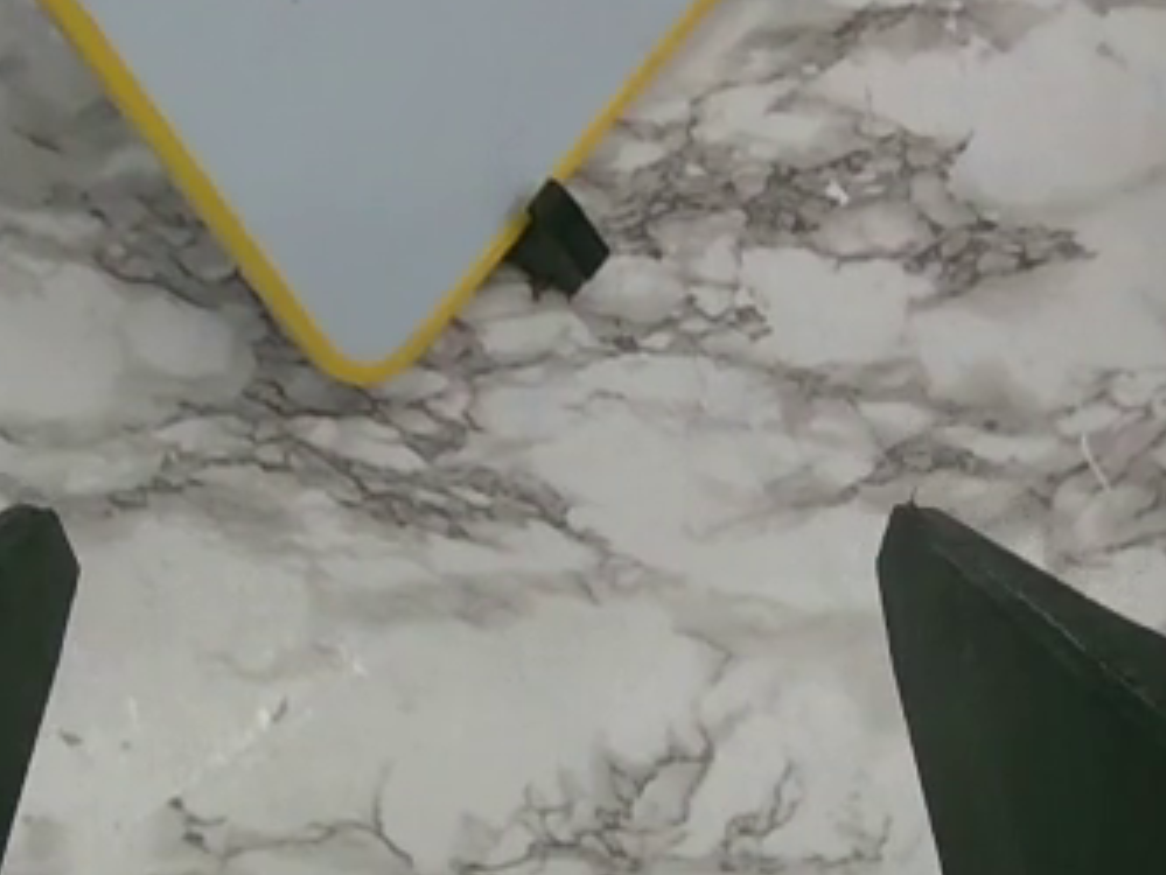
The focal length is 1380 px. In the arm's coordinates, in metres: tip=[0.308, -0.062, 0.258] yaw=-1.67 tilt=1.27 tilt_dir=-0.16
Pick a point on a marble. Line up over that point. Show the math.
Marble: at (1160, 222)
Going straight down, the gripper lands at: (355, 770)
Offset right in the image: about 0.270 m
Offset up in the image: about 0.187 m
Image right, in the arm's axes = (cos(yaw), sin(yaw)) = (cos(-1.67), sin(-1.67)) = (-0.099, -0.995)
Image up, in the arm's axes = (-sin(yaw), cos(yaw)) = (0.995, -0.099)
Move = offset right * image right + offset up * image up = 0.270 * (-0.099, -0.995) + 0.187 * (0.995, -0.099) = (0.159, -0.287) m
New position = tip + move = (0.308, -0.062) + (0.159, -0.287) = (0.467, -0.349) m
Distance to move = sqrt(0.159^2 + (-0.287)^2) = 0.328 m
Lined up before the move (within 0.02 m)? 0.328 >= 0.02, so no
